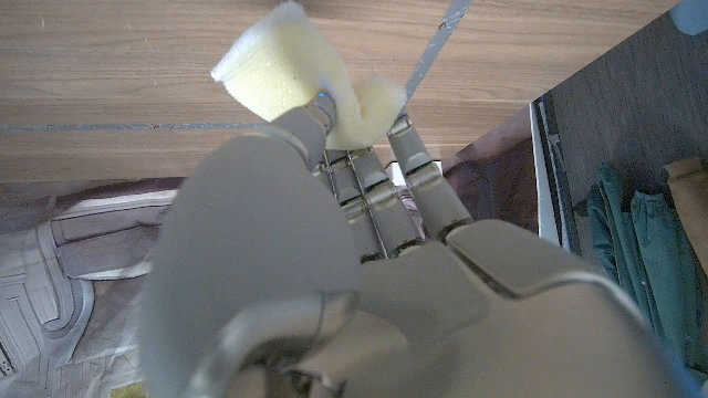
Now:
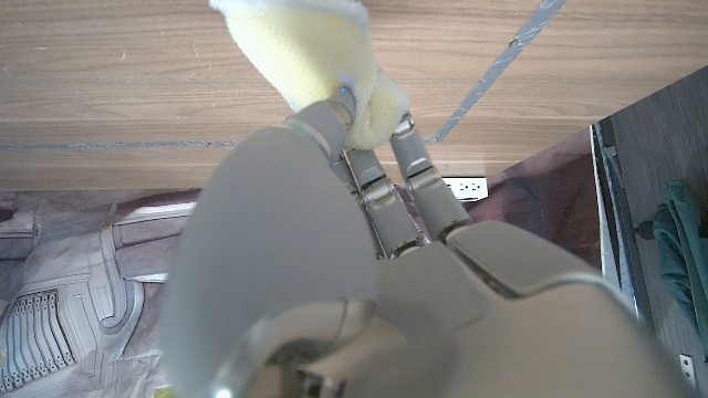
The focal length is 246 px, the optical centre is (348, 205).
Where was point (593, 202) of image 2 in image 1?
[533, 181]
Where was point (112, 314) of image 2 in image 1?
[57, 316]
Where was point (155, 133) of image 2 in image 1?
[93, 114]
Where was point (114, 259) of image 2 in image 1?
[56, 257]
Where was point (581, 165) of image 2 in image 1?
[523, 148]
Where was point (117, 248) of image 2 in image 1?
[59, 244]
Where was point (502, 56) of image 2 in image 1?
[435, 39]
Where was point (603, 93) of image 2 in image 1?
[527, 77]
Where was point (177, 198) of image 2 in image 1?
[128, 189]
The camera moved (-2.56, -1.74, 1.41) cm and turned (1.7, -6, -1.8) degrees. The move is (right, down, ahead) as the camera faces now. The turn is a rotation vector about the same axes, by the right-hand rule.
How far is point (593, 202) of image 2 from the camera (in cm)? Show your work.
In image 1: (533, 181)
Lens distortion: small
Without the rotation = (533, 181) rotated by (-1.7, 6, 1.8) degrees = (577, 193)
Disparity in x = 577 − 593 = -16 px
Pixels from centre = 577 − 348 = 229 px
Depth = (focal length × move right − pixels from centre × move ahead) / disparity = (246 × (-2.56) − 229 × 1.41) / (-16) = (-629.76 − 322.89) / (-16) = -952.65 / (-16) = 59.5 cm
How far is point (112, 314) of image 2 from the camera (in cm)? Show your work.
In image 1: (57, 316)
Lens distortion: small, but non-square pixels can throw off triangulation
Estimated depth ≈ 61.0 cm
